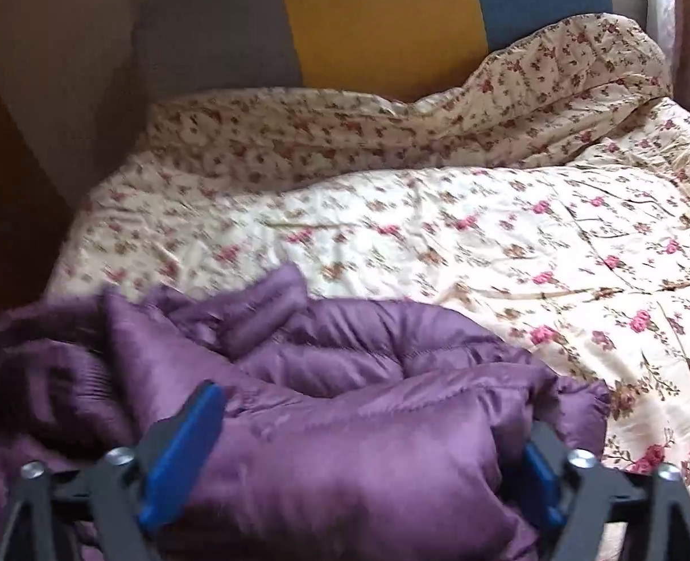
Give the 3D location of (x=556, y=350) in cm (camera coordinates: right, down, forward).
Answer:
(13.7, 4.4, 19.4)

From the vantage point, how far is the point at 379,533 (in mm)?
73

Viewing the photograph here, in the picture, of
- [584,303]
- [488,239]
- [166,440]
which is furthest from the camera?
[488,239]

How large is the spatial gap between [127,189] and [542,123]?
82.6 centimetres

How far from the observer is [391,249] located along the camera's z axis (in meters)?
0.36

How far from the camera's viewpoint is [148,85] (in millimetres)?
617

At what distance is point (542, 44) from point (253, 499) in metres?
0.80

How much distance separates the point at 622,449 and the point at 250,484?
204mm

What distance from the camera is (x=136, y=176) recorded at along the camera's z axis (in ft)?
1.93

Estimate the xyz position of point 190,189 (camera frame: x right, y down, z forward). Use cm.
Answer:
(-30.2, -18.0, 62.4)

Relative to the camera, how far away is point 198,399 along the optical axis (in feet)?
0.30

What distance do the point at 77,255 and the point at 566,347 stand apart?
2.134 feet

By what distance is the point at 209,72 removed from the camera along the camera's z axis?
60.5cm

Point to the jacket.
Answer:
(326, 425)

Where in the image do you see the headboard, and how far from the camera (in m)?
[377,9], 0.518 m

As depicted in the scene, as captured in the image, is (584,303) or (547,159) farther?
(547,159)

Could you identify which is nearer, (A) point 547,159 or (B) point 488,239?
(B) point 488,239

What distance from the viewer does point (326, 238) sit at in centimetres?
38.3

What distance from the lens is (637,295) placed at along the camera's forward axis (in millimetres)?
232

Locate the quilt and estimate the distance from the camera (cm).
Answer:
[577,265], 30.0 cm
